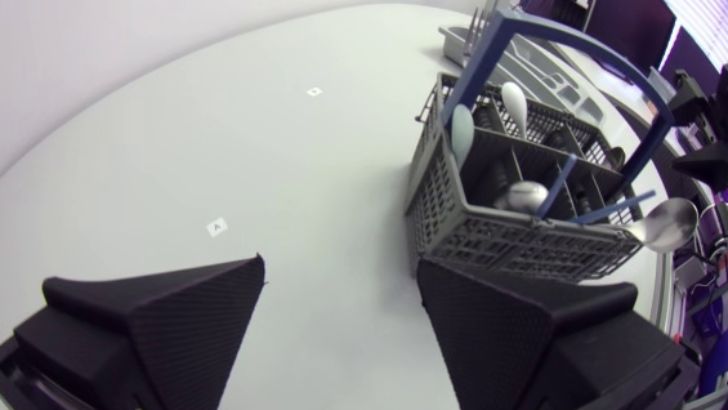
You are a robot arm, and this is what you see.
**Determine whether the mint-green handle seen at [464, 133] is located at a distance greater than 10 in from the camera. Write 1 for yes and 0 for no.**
0

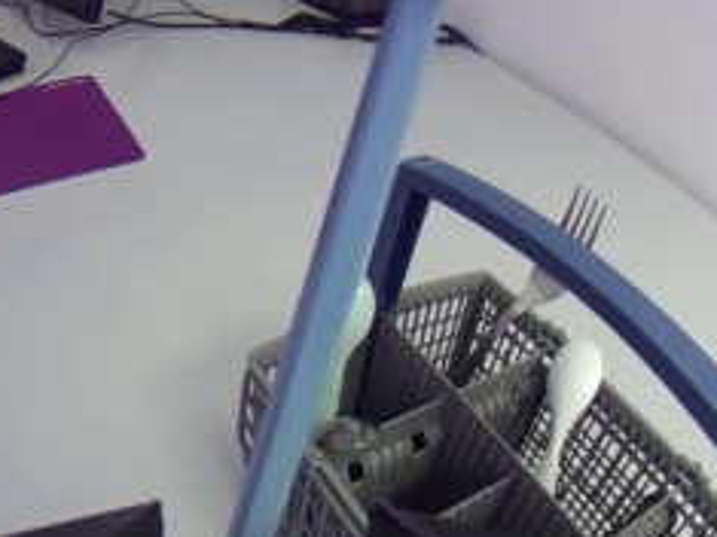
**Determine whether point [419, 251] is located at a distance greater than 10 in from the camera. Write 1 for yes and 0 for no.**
1

